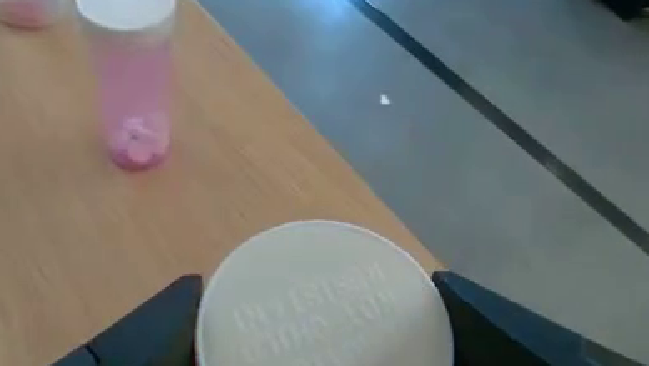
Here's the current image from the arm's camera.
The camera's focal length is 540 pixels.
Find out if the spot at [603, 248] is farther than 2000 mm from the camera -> no
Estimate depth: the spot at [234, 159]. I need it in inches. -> Estimated at 7.8 in.
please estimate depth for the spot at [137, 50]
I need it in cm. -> The spot at [137, 50] sits about 14.4 cm away.
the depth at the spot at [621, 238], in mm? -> I'd say 1558 mm.
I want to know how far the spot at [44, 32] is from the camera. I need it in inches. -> 8.5 in or so.
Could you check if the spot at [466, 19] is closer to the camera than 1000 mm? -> no
